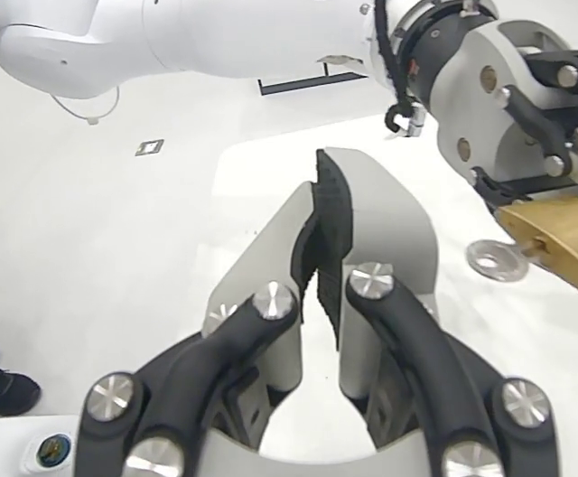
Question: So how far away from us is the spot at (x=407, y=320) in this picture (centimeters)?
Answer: 8.2 cm.

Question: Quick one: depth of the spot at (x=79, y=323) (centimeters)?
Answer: 149.9 cm.

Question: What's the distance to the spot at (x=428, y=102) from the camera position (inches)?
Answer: 8.9 in.

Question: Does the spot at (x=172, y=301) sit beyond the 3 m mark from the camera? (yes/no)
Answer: No.

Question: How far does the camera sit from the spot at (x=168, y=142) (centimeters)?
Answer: 233.6 cm.

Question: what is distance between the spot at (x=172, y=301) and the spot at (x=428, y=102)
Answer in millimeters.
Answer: 1356 mm.

